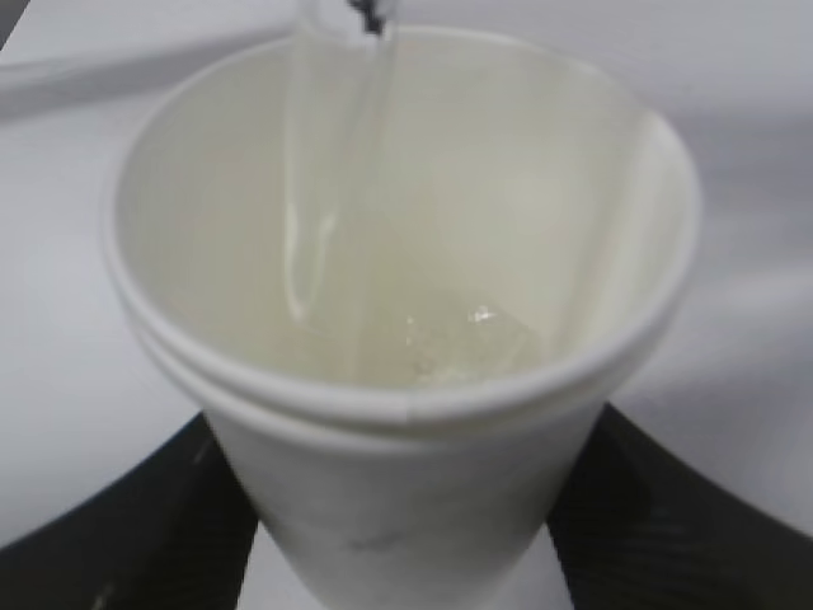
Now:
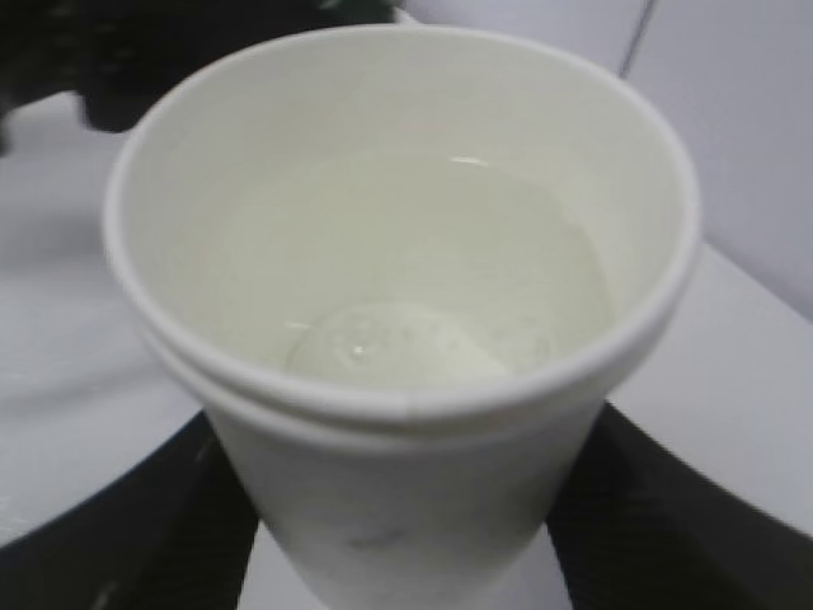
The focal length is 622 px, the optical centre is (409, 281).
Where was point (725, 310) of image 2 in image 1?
out of view
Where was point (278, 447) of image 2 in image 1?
on the gripper
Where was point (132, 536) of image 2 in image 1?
on the gripper
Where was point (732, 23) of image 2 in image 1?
out of view
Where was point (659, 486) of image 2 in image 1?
on the gripper
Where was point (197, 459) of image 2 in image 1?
on the gripper
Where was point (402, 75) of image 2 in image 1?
out of view
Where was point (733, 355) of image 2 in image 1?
out of view
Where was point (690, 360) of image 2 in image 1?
out of view
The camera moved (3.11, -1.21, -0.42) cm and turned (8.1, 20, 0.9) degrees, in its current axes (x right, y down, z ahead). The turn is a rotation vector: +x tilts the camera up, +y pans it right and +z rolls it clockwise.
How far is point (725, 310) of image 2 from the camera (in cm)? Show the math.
Same point in image 1: out of view, so can't triangulate
Estimated depth ≈ 33.4 cm
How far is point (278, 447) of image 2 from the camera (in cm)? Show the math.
Same point in image 1: it moves with the camera, so can't triangulate
Estimated depth ≈ 6.9 cm
